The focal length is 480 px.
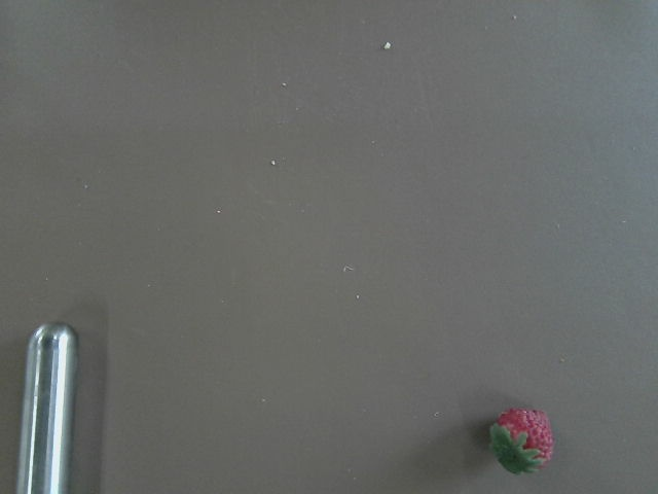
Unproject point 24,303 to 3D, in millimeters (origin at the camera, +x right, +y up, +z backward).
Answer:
(-167, -29, -261)

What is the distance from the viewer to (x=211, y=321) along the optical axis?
26.6 cm

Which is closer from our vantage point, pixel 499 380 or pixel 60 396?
pixel 60 396

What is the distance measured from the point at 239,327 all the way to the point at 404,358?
9.5 centimetres

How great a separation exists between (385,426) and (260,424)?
6.9cm

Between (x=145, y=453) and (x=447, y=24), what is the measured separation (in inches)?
11.81

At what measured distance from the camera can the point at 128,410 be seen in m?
0.260

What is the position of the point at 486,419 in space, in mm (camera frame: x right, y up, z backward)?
(89, -96, -271)

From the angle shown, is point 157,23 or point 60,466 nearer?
point 60,466

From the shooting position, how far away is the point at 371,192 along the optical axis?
0.276m

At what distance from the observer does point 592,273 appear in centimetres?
28.0

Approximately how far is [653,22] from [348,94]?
0.197 meters

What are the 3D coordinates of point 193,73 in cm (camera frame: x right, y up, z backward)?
(-7.8, 10.2, -27.6)

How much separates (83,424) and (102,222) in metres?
0.110

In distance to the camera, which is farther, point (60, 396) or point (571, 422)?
point (571, 422)

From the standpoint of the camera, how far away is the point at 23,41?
272 millimetres

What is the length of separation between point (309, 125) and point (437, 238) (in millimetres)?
99

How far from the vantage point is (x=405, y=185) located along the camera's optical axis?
0.278 m

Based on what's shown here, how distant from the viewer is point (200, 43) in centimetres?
27.7

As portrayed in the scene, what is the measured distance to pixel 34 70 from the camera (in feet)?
0.888

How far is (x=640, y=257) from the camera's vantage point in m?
0.282
